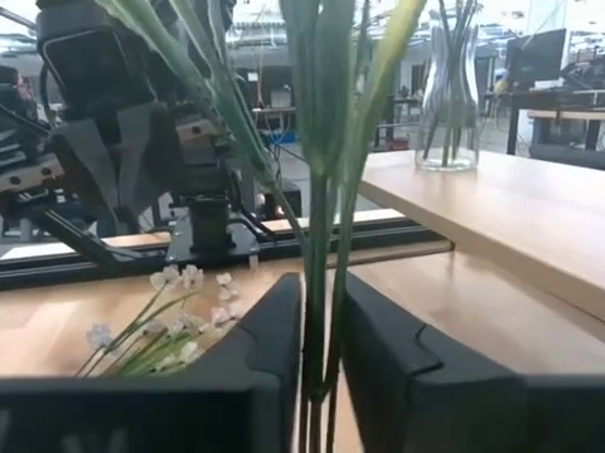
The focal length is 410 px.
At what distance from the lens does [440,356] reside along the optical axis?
0.210 feet

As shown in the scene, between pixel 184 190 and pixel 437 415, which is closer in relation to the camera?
pixel 437 415

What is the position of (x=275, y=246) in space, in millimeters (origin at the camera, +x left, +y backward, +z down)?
(39, -575, 27)

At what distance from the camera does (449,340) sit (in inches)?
2.76

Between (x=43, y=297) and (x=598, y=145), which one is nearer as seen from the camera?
(x=43, y=297)

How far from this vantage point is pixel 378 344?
0.240 ft

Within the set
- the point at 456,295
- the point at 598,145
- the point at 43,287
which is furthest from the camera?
the point at 598,145

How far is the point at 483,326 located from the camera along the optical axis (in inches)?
15.62

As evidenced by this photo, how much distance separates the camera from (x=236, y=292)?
1.586ft

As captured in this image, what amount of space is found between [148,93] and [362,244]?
40.4 cm

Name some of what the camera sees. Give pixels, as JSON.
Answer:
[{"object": "glass vase", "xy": [446, 103]}]

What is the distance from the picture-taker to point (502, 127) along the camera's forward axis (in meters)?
3.932

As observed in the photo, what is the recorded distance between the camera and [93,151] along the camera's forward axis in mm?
239

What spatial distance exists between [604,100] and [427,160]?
3.681m

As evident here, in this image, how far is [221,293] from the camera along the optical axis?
1.573 feet

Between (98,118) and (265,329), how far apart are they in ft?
0.754

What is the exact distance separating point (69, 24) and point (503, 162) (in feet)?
1.259

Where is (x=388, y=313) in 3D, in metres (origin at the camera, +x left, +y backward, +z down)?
(-0.016, -0.079, 0.017)
